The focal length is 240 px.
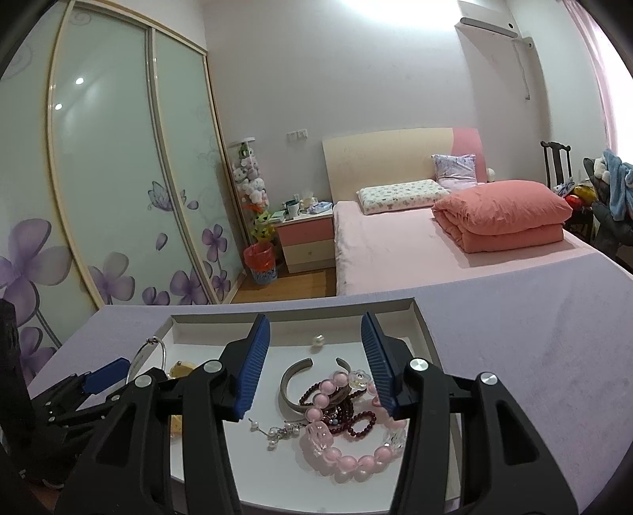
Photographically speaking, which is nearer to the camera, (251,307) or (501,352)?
(501,352)

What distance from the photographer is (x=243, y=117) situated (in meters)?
1.85

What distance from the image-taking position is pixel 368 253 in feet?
3.73

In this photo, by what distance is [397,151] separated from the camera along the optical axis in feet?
6.00

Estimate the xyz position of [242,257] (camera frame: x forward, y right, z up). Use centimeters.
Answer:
(218.0, -67.7, -0.4)

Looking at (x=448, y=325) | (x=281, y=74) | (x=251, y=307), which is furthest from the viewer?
(x=281, y=74)

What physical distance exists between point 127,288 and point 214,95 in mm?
1873

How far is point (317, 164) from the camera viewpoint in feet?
6.55

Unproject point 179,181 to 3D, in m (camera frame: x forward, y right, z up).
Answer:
(1.340, -0.880, 0.488)

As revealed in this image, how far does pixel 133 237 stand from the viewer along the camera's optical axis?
0.97 meters

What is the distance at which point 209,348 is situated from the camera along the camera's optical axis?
27.8 centimetres

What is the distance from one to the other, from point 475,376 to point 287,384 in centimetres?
18.0

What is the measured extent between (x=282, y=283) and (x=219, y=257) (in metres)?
0.54

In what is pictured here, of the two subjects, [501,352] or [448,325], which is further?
[448,325]

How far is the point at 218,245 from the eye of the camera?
5.867 ft

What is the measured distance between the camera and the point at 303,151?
196.0 centimetres

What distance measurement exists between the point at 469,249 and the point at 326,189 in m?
1.40

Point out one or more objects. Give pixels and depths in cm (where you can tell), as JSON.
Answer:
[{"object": "silver cuff", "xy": [289, 386], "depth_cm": 21.1}, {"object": "bed", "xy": [395, 245], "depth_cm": 115.1}, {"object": "pink bead bracelet", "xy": [348, 462]}, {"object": "loose pearl", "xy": [317, 340], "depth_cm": 26.2}]
